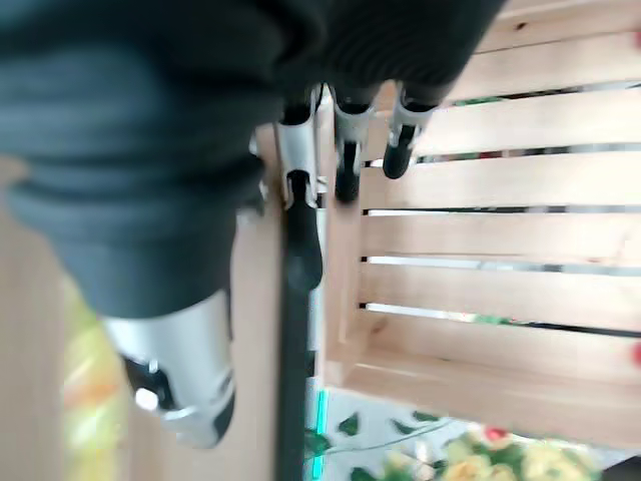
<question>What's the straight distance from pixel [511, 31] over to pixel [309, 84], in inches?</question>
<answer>approx 14.8 inches</answer>
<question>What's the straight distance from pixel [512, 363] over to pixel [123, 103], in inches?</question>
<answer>approx 16.1 inches</answer>
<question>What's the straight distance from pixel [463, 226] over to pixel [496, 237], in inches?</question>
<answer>approx 1.4 inches</answer>
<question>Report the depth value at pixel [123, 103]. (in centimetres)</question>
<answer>Depth: 4.2 centimetres.</answer>
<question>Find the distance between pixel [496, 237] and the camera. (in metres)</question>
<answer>Its depth is about 0.358 metres.</answer>
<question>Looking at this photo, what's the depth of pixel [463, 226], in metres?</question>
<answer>0.372 metres.</answer>
